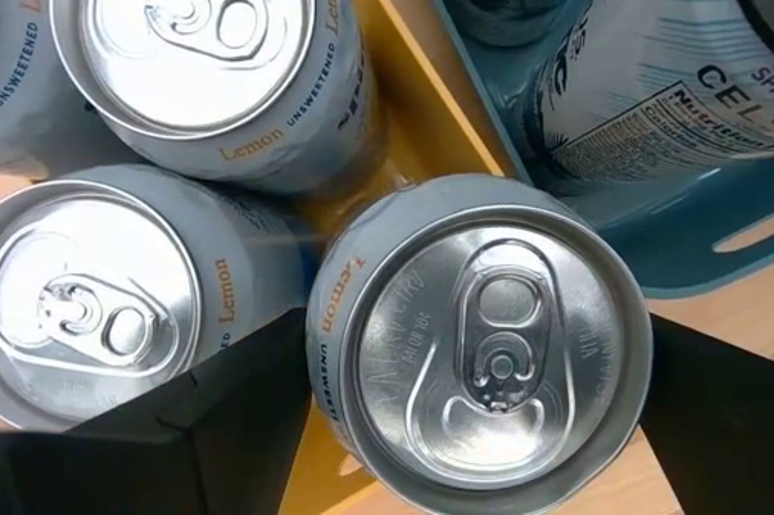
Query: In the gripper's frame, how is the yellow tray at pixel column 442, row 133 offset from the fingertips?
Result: Left by 0.003 meters; up by 0.034 meters; forward by 0.067 meters
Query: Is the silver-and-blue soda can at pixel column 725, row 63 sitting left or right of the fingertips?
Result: Right
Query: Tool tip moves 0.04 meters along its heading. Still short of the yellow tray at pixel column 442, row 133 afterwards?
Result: Yes
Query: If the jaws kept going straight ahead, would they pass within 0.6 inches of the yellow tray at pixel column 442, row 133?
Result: No
